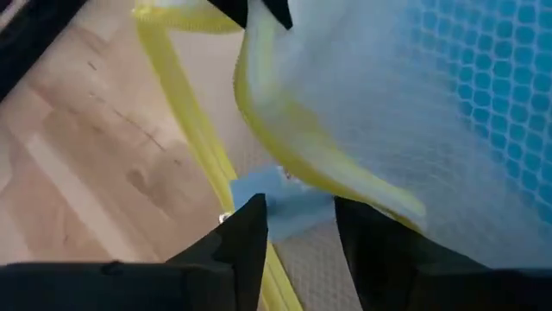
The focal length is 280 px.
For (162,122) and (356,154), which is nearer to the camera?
(356,154)

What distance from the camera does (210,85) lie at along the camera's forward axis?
0.199m

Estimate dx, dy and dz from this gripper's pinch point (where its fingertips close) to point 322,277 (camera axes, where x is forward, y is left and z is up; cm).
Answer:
(1.9, -1.0, -3.7)

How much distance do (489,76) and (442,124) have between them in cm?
3.2

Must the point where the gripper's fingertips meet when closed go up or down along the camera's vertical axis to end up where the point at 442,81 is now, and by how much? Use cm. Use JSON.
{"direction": "up", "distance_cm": 5.7}

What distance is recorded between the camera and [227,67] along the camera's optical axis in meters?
0.199

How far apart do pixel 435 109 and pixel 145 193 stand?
0.176 m

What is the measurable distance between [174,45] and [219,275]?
0.224 meters

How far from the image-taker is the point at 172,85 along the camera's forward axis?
211 mm

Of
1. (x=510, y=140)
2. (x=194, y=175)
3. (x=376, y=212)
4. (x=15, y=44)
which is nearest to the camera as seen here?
(x=376, y=212)

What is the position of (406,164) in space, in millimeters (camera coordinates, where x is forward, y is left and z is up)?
(133, -62, -4)

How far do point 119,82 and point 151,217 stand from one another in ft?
0.427

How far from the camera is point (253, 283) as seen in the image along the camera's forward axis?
2.95 inches

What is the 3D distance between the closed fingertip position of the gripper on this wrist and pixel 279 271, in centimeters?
4.6

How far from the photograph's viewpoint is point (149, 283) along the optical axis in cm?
3.5

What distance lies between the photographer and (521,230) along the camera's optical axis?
0.360ft

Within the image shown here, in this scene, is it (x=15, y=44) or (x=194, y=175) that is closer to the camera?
(x=194, y=175)

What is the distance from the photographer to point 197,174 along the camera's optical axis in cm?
17.5

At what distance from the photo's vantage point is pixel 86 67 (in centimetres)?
26.1

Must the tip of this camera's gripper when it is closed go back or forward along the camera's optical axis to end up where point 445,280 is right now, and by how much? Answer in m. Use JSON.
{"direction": "back", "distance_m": 0.060}

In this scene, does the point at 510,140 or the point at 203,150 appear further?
the point at 203,150

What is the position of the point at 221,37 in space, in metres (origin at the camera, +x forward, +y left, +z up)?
(0.212, 0.042, 0.090)

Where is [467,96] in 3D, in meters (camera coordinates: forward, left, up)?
(0.135, -0.093, 0.029)

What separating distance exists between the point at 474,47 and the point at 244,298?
15.5 cm

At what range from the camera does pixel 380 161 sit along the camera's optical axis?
13.8 cm

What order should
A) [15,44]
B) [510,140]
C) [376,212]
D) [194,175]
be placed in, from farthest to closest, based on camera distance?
[15,44], [194,175], [510,140], [376,212]

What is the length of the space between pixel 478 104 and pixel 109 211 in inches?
8.80
